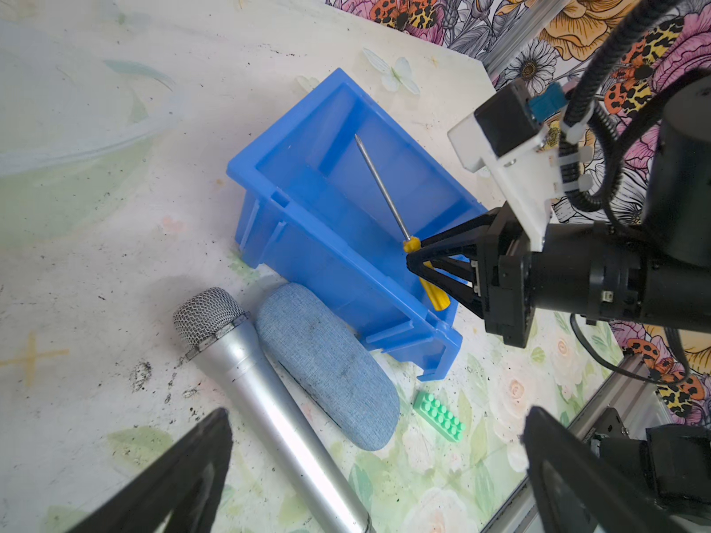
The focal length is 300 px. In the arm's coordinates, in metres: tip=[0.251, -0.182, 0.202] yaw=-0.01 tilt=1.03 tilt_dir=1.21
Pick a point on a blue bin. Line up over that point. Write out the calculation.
Blue bin: pixel (317, 224)
Where the gripper would land: (268, 427)
Gap right in the picture ≈ -0.003 m
Gap up in the picture ≈ 0.116 m
Picture right, in the arm's axes = (cos(yaw), sin(yaw)) = (cos(-0.01), sin(-0.01)) = (1.000, -0.010)
Picture up, in the arm's axes = (-sin(yaw), cos(yaw)) = (0.010, 1.000)
Move = gap right × picture right + gap up × picture up = -0.003 × (1.000, -0.010) + 0.116 × (0.010, 1.000) = (-0.002, 0.116) m
Goal = tip + move = (0.251, -0.182) + (-0.002, 0.116) = (0.249, -0.066) m
Distance to move = √((-0.002)² + 0.116²) = 0.116 m
Lined up before the move (within 0.02 m)? 0.116 ≥ 0.02, so no
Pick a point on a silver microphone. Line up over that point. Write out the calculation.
Silver microphone: pixel (213, 326)
Where the gripper would land: (268, 427)
Gap right in the picture ≈ -0.051 m
Gap up in the picture ≈ 0.058 m
Picture right, in the arm's axes = (cos(yaw), sin(yaw)) = (cos(-0.01), sin(-0.01)) = (1.000, -0.010)
Picture up, in the arm's axes = (-sin(yaw), cos(yaw)) = (0.010, 1.000)
Move = gap right × picture right + gap up × picture up = -0.051 × (1.000, -0.010) + 0.058 × (0.010, 1.000) = (-0.050, 0.059) m
Goal = tip + move = (0.251, -0.182) + (-0.050, 0.059) = (0.201, -0.123) m
Distance to move = √((-0.050)² + 0.059²) = 0.077 m
Lined up before the move (within 0.02 m)? 0.077 ≥ 0.02, so no
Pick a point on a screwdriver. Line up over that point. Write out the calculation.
Screwdriver: pixel (439, 296)
Where the gripper would land: (268, 427)
Gap right in the picture ≈ 0.124 m
Gap up in the picture ≈ 0.098 m
Picture right, in the arm's axes = (cos(yaw), sin(yaw)) = (cos(-0.01), sin(-0.01)) = (1.000, -0.010)
Picture up, in the arm's axes = (-sin(yaw), cos(yaw)) = (0.010, 1.000)
Move = gap right × picture right + gap up × picture up = 0.124 × (1.000, -0.010) + 0.098 × (0.010, 1.000) = (0.125, 0.097) m
Goal = tip + move = (0.251, -0.182) + (0.125, 0.097) = (0.376, -0.085) m
Distance to move = √(0.125² + 0.097²) = 0.158 m
Lined up before the move (within 0.02 m)? 0.158 ≥ 0.02, so no
